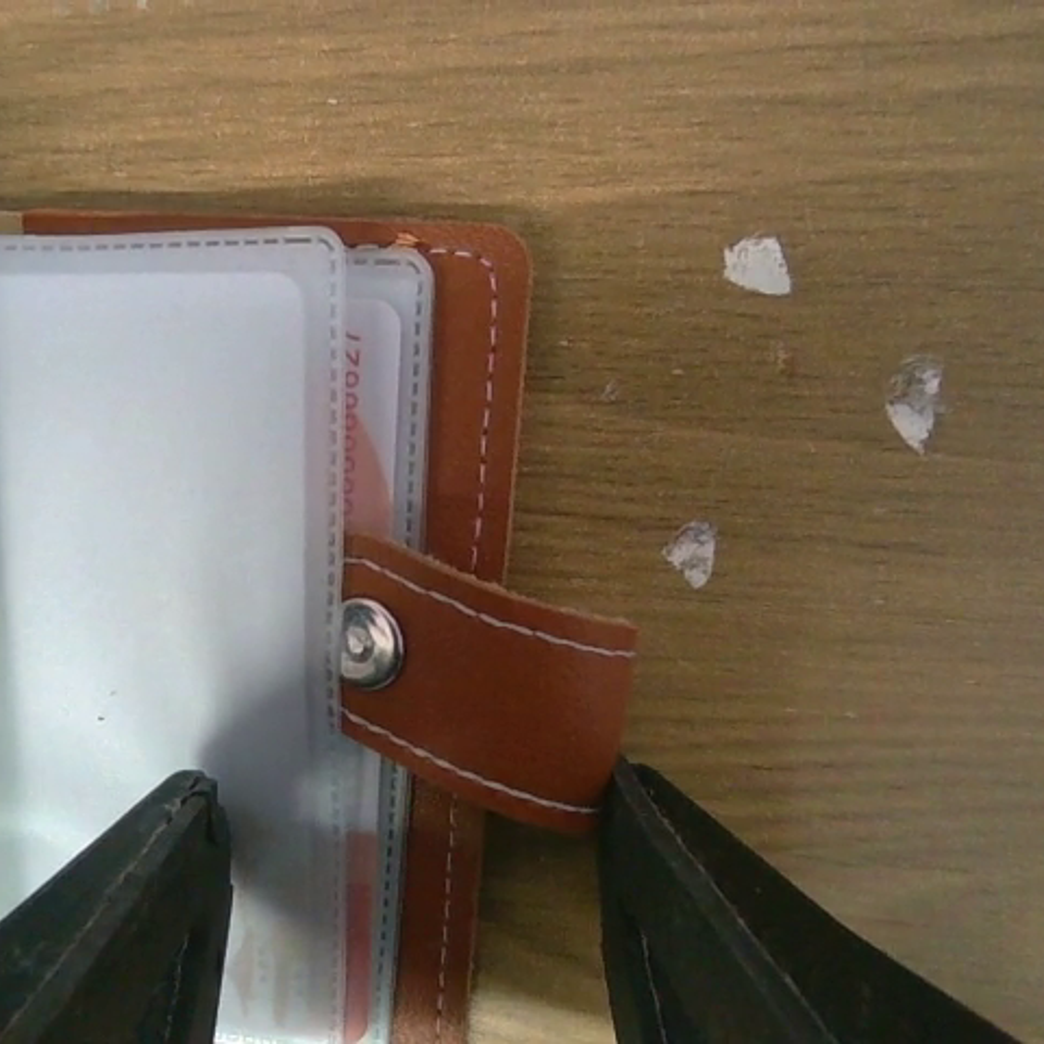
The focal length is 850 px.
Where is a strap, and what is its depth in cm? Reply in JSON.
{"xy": [505, 701], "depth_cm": 8.3}
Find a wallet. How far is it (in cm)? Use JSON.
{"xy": [70, 477], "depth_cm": 9.3}
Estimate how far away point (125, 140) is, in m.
0.100
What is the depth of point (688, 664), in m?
0.094
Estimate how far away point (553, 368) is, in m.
0.094
